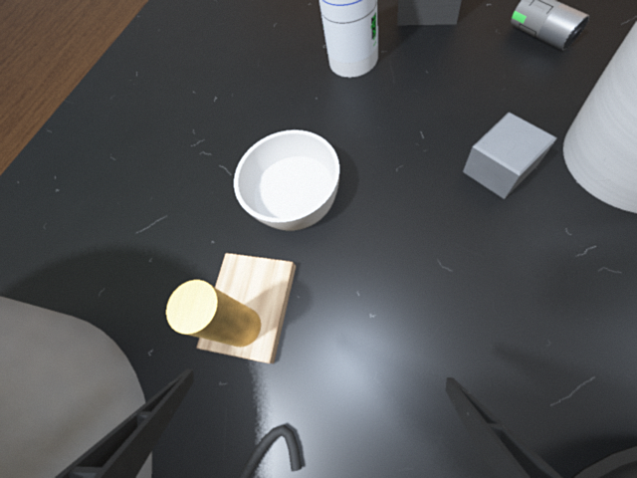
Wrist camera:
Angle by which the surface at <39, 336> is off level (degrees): 88
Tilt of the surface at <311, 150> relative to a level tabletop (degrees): 76
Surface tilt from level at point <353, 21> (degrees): 90
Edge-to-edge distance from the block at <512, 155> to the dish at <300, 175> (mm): 90
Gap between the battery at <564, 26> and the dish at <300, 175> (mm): 203
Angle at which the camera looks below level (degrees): 65
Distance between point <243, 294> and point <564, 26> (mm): 321
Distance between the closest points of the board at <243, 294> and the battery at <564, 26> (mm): 277
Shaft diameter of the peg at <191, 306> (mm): 26
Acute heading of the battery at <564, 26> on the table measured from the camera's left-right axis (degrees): 52
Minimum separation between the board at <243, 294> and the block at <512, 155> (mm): 143
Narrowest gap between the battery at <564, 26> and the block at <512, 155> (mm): 101
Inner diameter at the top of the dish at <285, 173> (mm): 74
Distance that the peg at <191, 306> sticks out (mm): 66
